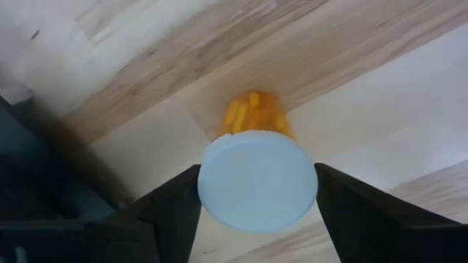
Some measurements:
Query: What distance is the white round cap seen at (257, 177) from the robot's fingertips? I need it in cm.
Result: Around 2.5 centimeters, I'd say.
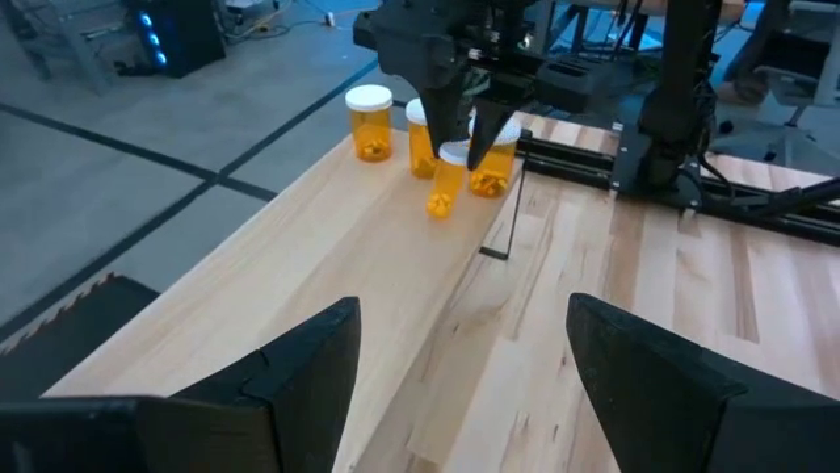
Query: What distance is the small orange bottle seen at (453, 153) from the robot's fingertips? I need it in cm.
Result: Around 23.6 centimeters, I'd say.
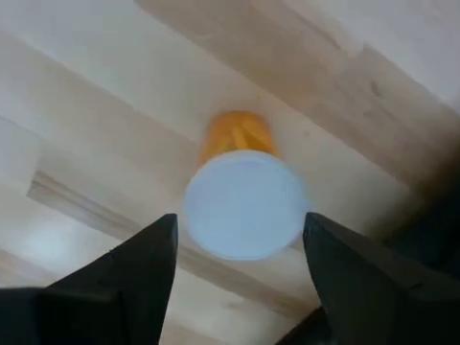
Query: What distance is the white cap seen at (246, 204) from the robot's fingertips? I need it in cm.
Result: Around 0.8 centimeters, I'd say.
